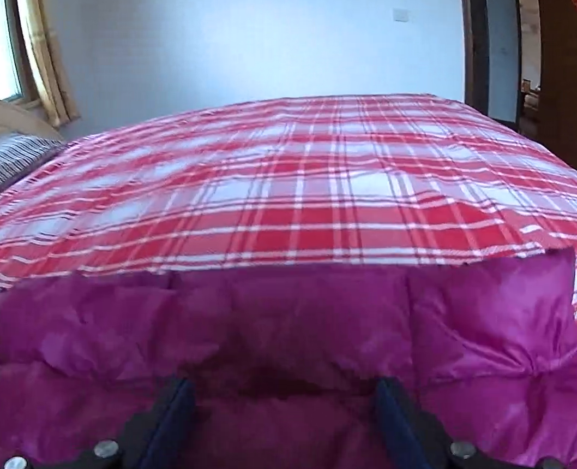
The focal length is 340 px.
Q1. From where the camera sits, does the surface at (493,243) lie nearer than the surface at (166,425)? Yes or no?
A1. no

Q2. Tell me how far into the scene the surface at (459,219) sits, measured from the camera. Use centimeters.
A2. approximately 30.4 cm

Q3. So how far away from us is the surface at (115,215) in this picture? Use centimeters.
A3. approximately 42.0 cm

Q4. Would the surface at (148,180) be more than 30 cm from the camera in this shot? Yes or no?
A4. yes

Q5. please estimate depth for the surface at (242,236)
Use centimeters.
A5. approximately 31.4 cm

